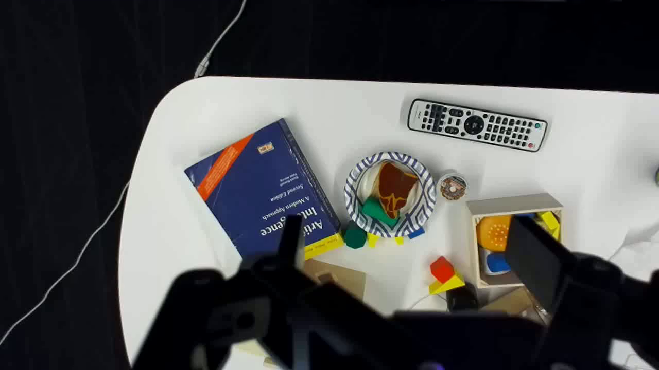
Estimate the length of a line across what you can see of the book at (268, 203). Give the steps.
Physical size ≈ 18.6 cm
Opposite edges: (223, 228), (316, 178)
Size in the image = √((316 − 223)² + (228 − 178)²) = 106 px
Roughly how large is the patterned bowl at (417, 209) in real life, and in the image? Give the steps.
Physical size ≈ 14.9 cm
Opposite edges: (344, 194), (435, 194)
Size in the image = 435 − 344 = 91 px
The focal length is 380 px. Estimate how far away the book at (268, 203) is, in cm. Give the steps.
Depth = focal length × physical size ÷ size in the image = 380 × 18.6 ÷ 106 = 66.7 cm
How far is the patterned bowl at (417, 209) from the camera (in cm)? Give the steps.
Depth = focal length × physical size ÷ size in the image = 380 × 14.9 ÷ 91 = 62.2 cm
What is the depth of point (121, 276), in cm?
81.7
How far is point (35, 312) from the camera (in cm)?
195.9
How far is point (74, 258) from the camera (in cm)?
181.0
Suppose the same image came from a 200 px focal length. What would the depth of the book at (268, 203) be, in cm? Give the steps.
Depth = focal length × physical size ÷ size in the image = 200 × 18.6 ÷ 106 = 35.1 cm
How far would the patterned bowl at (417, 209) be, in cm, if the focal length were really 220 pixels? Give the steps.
Depth = focal length × physical size ÷ size in the image = 220 × 14.9 ÷ 91 = 36.0 cm
